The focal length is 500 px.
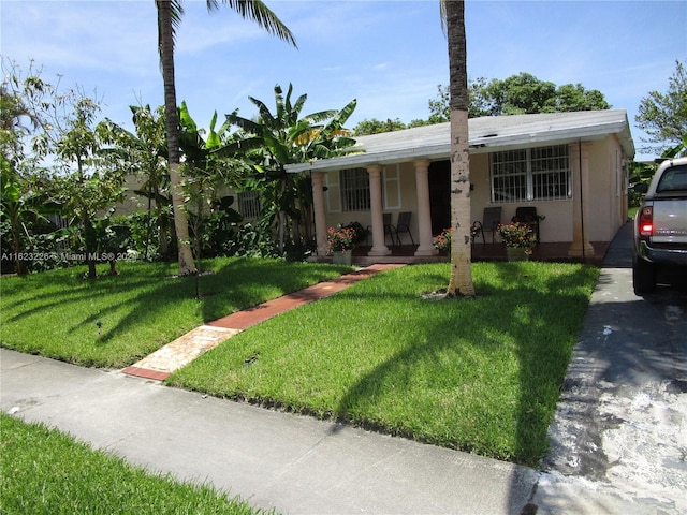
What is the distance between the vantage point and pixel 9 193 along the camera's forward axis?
13.4 metres

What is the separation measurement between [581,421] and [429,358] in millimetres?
1504

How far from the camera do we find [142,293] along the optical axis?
9289mm

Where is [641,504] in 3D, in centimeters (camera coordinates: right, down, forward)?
(179, 148, 297)

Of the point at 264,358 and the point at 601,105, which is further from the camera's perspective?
the point at 601,105

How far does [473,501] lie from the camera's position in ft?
10.2

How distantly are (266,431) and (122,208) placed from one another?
56.5ft

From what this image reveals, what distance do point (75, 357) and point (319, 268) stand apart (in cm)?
550

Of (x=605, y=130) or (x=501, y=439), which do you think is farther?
(x=605, y=130)

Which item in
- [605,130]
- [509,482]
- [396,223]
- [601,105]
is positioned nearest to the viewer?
[509,482]

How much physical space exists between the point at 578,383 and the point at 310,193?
10444 mm

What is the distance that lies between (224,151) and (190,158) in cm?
99

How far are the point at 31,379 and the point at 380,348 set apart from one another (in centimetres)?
448

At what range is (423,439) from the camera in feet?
12.8

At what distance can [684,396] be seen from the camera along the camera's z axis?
4160mm

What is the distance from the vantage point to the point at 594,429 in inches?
150

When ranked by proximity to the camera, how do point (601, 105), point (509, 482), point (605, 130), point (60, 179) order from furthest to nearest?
point (601, 105), point (60, 179), point (605, 130), point (509, 482)

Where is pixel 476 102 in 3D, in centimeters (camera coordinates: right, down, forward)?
(973, -1139, 3638)

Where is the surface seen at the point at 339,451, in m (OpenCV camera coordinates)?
(-0.03, 1.52, 3.89)

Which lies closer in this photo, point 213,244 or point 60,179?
point 60,179

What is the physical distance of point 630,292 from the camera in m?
7.41

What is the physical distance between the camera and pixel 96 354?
6.75 m

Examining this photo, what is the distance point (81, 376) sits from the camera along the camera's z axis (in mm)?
6281
